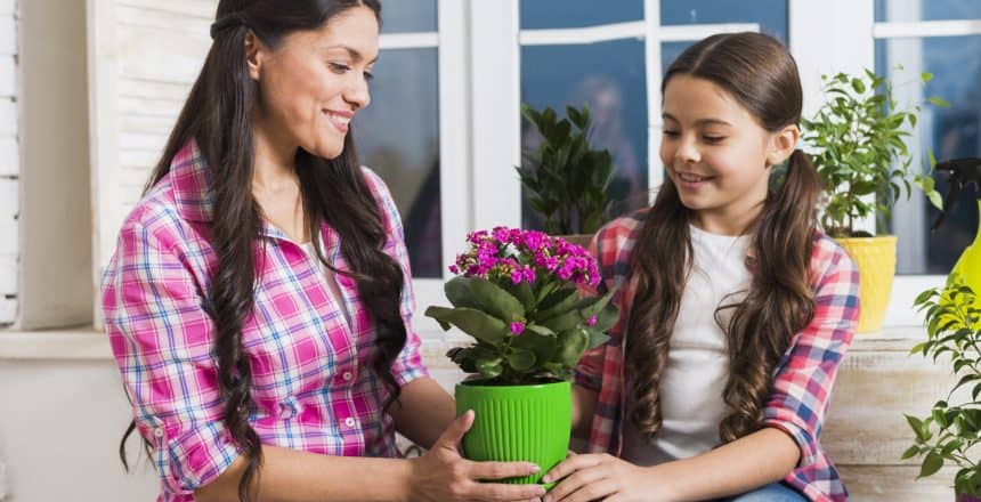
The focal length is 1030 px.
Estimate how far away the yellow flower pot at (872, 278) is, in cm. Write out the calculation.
Edge pixels: (865, 237), (871, 333)
Real size ≈ 16.8 cm
Apparent size = √((871 - 865)² + (333 - 237)²) = 96 px
Depth = focal length · real size / apparent size = 1030 · 16.8 / 96 = 180.2 cm
